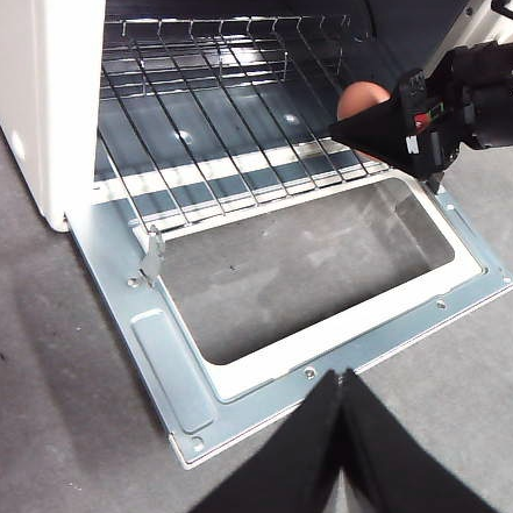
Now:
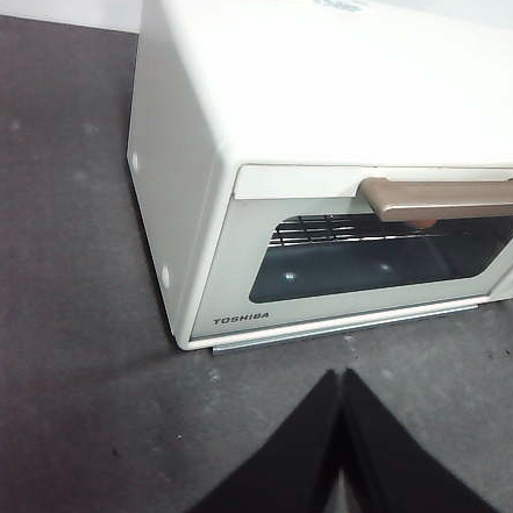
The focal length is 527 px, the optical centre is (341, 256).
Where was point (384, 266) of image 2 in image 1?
[289, 118]
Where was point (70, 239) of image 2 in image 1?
out of view
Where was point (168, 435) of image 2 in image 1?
[62, 328]
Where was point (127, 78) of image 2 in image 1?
out of view
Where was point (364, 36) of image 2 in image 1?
out of view
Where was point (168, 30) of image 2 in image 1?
out of view
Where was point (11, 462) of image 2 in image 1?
out of view
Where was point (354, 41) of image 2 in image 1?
out of view
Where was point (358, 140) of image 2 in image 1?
out of view
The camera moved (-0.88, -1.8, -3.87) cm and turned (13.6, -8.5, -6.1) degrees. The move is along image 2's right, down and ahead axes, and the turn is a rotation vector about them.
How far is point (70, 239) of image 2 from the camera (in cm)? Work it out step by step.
Same point in image 1: out of view, so can't triangulate
Depth: about 43.5 cm
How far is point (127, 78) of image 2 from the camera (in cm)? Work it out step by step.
Same point in image 1: out of view, so can't triangulate
Depth: about 60.6 cm
